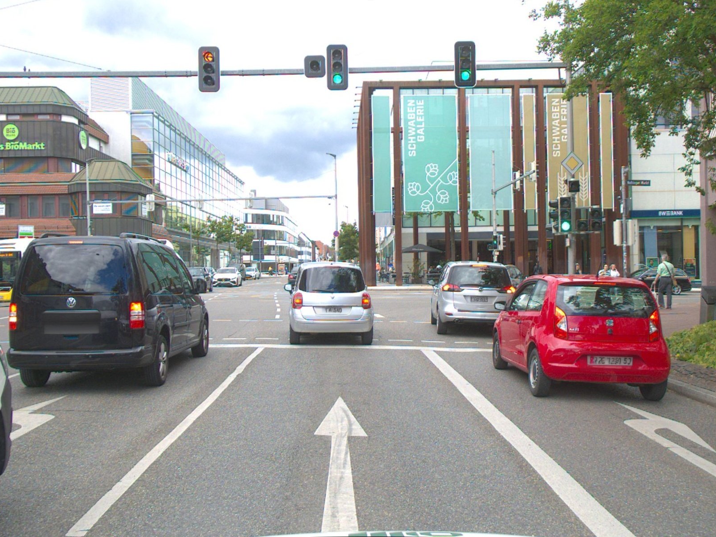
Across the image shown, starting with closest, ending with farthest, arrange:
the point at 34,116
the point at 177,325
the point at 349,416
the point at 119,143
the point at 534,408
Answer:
the point at 349,416 < the point at 534,408 < the point at 177,325 < the point at 34,116 < the point at 119,143

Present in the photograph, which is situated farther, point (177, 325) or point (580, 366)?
point (177, 325)

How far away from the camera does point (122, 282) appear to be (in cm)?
1059

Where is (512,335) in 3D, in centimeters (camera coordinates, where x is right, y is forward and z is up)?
(222, 1036, -92)

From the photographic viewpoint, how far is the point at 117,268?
10.7 meters

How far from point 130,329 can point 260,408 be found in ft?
6.41

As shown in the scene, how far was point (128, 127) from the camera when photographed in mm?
74440

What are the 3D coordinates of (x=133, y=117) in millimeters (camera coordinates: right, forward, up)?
(-23101, 74595, 14774)

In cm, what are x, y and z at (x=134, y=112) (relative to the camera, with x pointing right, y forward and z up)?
(-2287, 7425, 1517)

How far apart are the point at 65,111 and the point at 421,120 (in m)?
32.0

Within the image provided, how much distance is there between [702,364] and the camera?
10.1m

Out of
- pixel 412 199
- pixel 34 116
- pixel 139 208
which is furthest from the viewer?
pixel 34 116

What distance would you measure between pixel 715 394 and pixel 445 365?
158 inches

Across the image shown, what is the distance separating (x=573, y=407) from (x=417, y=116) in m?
41.1

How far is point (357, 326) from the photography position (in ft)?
44.2

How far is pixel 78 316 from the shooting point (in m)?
8.55

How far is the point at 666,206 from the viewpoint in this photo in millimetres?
50129

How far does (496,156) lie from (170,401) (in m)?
42.1

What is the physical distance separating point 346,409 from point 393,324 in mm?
11703

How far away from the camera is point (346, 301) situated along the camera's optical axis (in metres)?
13.5

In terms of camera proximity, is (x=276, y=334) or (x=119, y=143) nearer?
(x=276, y=334)

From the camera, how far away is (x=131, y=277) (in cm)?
862
